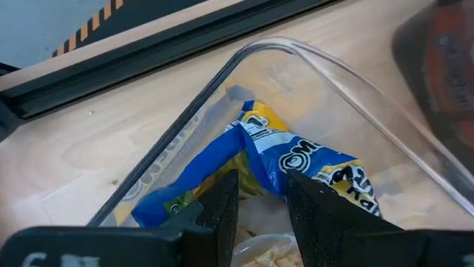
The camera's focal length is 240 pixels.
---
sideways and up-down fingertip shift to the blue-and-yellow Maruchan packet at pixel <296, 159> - 17mm right, 7mm up
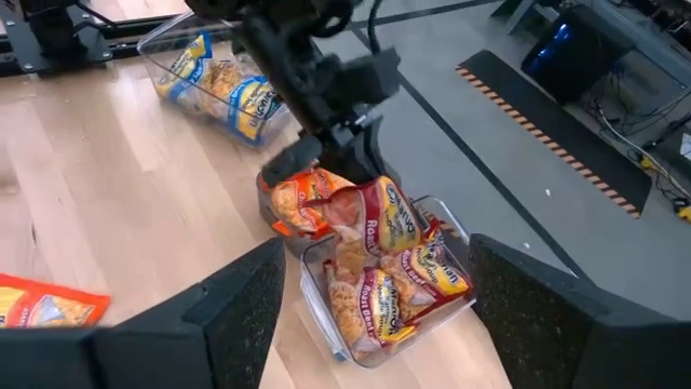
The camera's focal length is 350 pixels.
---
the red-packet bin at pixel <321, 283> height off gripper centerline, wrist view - 214mm down
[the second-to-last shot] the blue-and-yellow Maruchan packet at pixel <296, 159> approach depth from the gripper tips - 5mm
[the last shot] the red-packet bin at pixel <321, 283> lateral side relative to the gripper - Left
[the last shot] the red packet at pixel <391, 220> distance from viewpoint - 355mm
